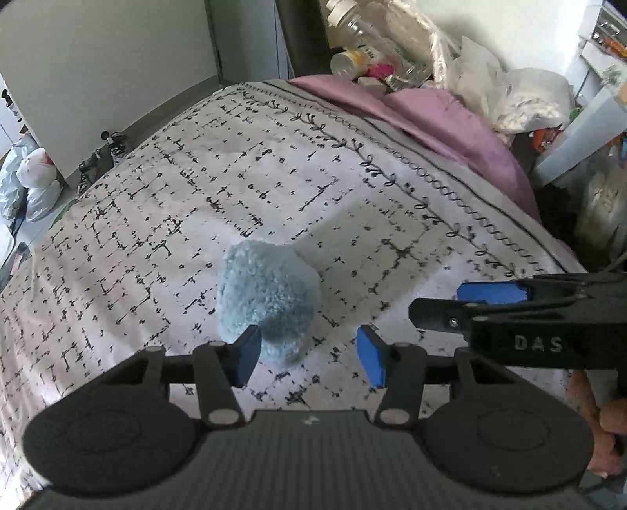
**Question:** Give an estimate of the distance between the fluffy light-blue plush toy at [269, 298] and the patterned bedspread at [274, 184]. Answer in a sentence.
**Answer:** The distance is about 0.165 m.

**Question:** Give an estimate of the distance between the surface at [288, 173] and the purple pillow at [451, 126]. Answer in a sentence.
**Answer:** The distance is about 0.247 m.

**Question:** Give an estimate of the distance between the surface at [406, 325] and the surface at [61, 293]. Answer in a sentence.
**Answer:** The distance is about 0.373 m.

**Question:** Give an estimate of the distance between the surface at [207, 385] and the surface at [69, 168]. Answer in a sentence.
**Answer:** The distance is about 1.421 m.

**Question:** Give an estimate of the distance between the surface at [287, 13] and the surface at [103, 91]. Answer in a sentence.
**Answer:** The distance is about 1.002 m.

